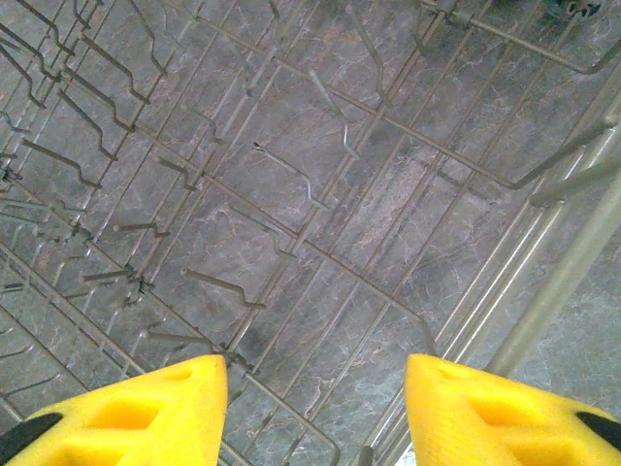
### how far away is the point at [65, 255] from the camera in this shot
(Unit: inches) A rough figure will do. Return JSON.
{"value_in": 15}

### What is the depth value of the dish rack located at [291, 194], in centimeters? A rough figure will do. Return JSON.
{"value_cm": 33}

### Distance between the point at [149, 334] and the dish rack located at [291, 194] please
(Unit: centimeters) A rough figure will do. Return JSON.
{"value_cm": 18}

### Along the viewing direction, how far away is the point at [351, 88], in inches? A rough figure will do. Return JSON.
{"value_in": 13}

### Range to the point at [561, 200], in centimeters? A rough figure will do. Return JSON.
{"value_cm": 13}

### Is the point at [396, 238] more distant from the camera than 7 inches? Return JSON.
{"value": true}

